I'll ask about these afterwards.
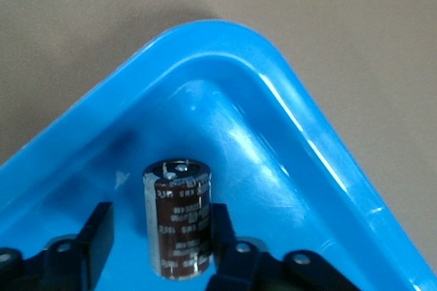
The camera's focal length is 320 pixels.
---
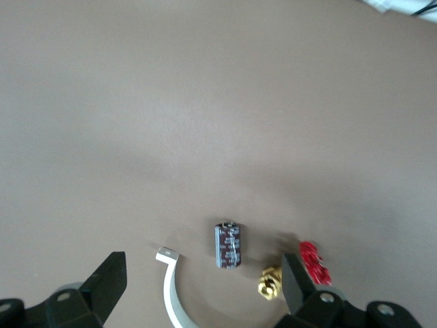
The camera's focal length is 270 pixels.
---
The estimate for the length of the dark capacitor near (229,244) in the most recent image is 5.1 centimetres.
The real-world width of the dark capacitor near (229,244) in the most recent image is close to 2.9 centimetres.
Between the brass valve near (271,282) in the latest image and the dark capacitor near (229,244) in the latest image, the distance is 6.3 centimetres.
